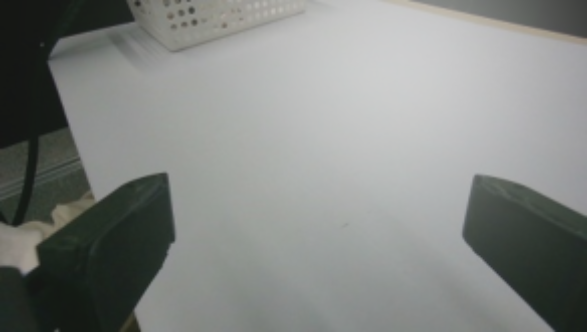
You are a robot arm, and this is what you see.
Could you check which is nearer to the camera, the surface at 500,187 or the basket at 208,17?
The surface at 500,187.
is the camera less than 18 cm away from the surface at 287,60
No.
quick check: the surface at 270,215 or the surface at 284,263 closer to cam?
The surface at 284,263.
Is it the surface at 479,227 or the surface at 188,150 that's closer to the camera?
The surface at 479,227.
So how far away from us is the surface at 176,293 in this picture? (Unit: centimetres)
16.0 cm.
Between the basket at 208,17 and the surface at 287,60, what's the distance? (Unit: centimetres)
13.2 cm.
